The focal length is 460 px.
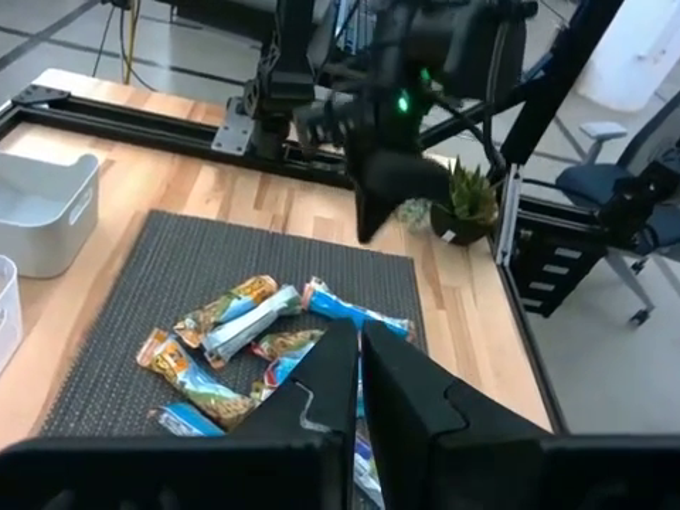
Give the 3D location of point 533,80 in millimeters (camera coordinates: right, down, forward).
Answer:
(254, -231, 617)

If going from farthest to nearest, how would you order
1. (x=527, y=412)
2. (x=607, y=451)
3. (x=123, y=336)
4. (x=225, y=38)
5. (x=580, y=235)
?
(x=225, y=38)
(x=580, y=235)
(x=527, y=412)
(x=123, y=336)
(x=607, y=451)

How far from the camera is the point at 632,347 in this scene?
1.902 m

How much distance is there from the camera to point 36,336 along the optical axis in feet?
1.366

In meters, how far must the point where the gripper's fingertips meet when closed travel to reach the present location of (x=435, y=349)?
0.443

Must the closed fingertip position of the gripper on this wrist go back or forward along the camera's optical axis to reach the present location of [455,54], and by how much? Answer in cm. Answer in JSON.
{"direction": "forward", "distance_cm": 20.0}

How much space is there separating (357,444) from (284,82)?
0.452 metres

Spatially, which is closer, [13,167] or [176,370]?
[176,370]

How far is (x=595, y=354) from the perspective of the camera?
182.2 centimetres

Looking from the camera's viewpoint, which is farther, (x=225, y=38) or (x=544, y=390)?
(x=225, y=38)

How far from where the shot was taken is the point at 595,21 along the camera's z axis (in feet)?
1.865

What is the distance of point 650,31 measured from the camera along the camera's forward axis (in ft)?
11.000

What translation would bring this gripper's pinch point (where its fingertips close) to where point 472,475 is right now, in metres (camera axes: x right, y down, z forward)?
(0.009, 0.003, -0.062)

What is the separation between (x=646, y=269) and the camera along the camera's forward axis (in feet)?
7.706

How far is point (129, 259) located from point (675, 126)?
7.030ft

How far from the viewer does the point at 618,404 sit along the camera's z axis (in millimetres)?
1663

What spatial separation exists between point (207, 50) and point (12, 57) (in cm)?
111.2

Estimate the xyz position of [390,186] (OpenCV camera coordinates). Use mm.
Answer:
(36, -50, 336)

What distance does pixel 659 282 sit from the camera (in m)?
2.293

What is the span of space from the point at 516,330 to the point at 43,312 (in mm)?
539

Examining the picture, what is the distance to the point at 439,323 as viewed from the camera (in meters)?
0.562

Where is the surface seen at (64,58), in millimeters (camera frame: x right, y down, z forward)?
(-1501, -1069, 2410)

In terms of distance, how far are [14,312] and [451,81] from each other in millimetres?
401

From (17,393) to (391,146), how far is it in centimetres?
38.0

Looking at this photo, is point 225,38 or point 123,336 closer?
point 123,336

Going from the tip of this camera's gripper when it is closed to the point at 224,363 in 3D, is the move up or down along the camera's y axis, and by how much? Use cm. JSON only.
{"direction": "down", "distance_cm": 8.6}

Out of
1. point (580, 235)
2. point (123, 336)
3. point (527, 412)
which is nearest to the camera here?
point (123, 336)
